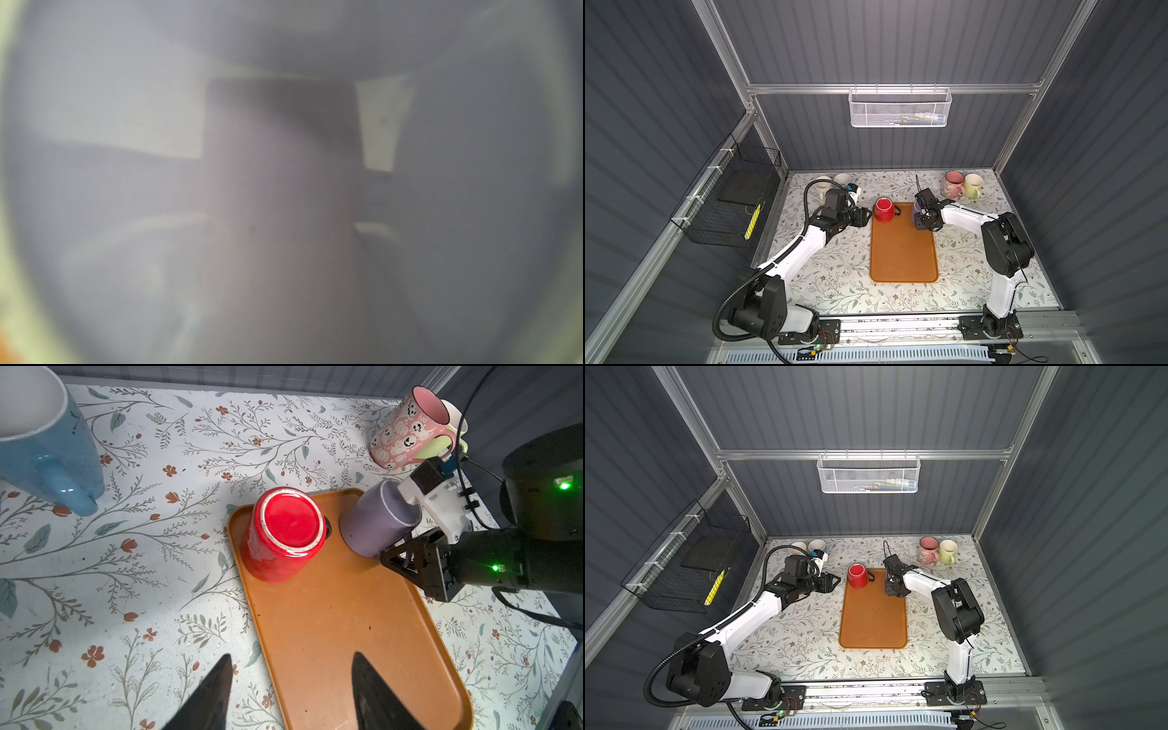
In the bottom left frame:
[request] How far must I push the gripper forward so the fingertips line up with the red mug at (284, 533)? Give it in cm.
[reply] 12.9
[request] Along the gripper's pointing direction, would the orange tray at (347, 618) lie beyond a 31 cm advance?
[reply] No.
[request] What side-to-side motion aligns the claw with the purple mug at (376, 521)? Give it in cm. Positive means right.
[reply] +12.0
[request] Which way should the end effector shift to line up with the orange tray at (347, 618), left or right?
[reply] right
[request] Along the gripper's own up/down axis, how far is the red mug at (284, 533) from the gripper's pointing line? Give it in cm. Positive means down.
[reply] -0.8
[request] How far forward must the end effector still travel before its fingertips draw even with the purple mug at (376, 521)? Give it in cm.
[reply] 20.2
